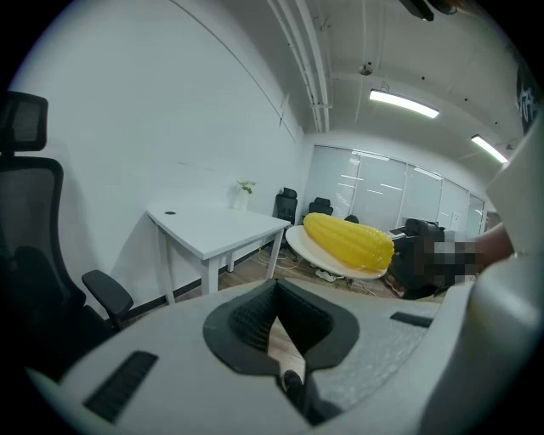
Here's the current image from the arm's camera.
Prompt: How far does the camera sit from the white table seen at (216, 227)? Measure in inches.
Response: 26.0 inches.

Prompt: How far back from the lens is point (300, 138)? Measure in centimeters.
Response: 271.1 centimeters.

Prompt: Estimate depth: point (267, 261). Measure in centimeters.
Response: 203.5 centimeters.

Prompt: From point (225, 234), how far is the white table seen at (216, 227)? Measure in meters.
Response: 0.112 meters.

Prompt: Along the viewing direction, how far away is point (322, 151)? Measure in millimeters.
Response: 2832 millimeters.

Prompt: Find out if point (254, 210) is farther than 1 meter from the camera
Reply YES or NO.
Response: YES.

